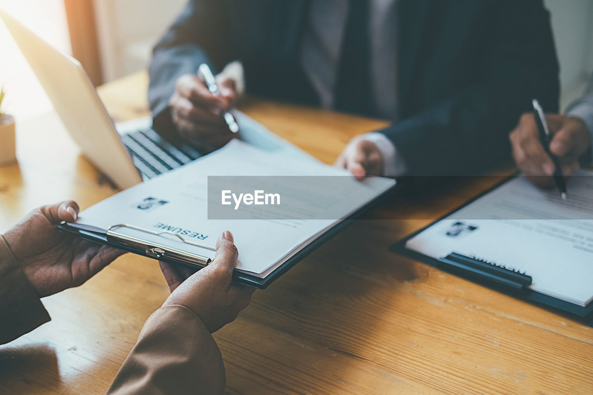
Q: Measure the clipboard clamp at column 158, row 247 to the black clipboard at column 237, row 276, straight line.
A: 8.6 centimetres
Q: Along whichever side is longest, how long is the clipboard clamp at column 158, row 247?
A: 10.2 centimetres
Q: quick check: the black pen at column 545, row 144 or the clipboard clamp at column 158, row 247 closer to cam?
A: The clipboard clamp
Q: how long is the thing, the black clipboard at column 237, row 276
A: 33.1 centimetres
